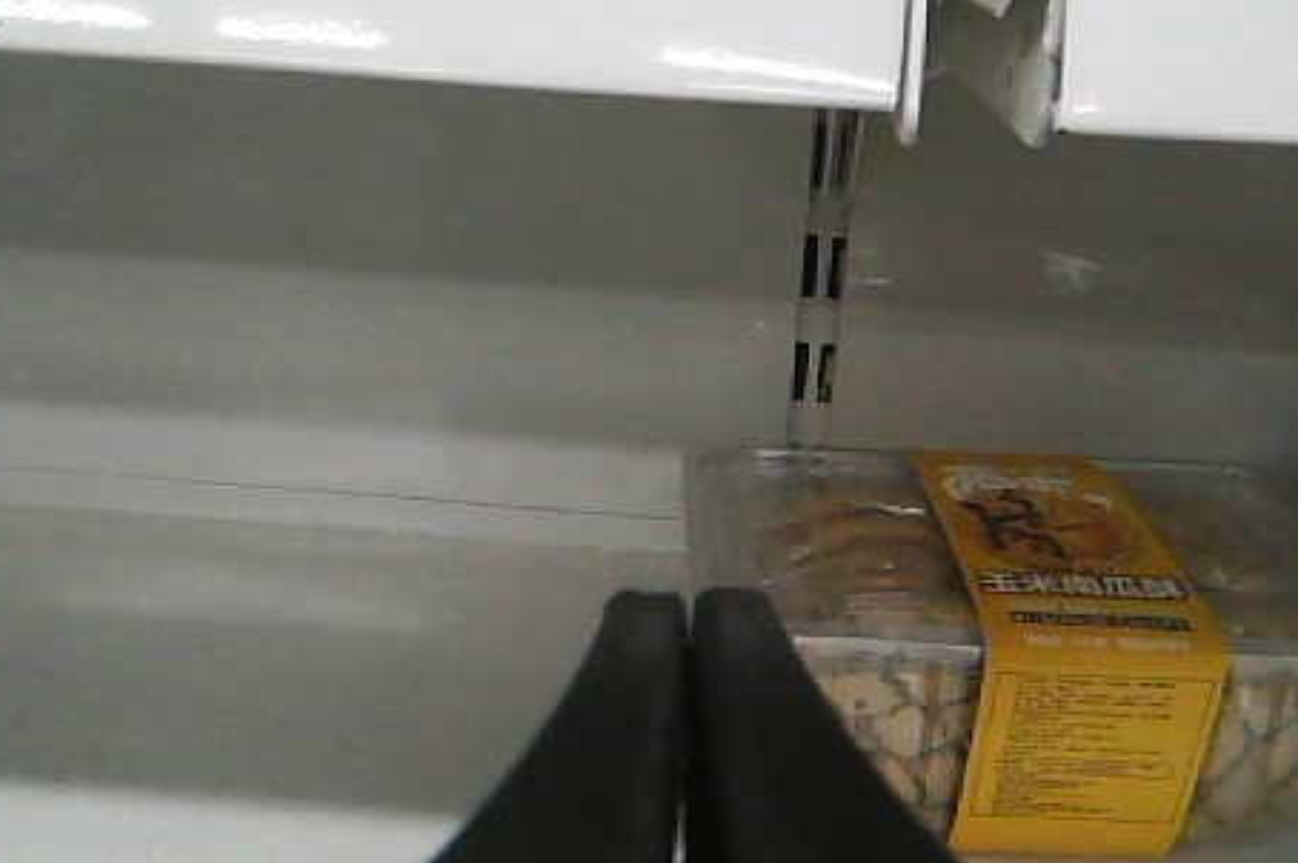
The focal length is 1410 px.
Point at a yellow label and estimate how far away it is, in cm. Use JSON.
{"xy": [1105, 672], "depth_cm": 42.1}
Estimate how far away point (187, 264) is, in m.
0.633
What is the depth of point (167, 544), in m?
0.642
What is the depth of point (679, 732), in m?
0.093
